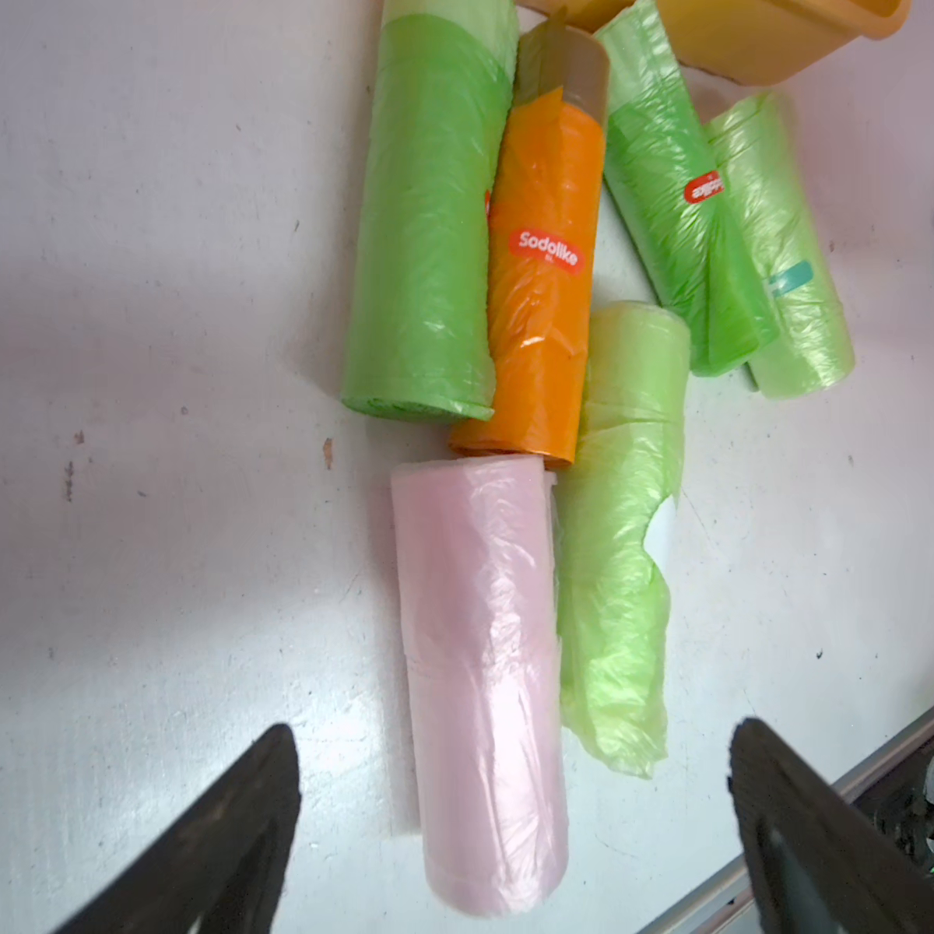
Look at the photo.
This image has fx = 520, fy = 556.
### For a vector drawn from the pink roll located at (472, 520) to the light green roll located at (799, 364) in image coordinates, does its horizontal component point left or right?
right

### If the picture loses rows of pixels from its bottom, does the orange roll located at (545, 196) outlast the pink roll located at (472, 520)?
yes

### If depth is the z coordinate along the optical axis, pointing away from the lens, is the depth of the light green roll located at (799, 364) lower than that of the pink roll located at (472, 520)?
no

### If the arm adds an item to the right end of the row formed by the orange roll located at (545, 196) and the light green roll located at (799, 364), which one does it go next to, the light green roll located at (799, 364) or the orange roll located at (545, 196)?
the light green roll

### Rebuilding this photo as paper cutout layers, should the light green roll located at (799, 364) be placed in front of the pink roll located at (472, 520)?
no

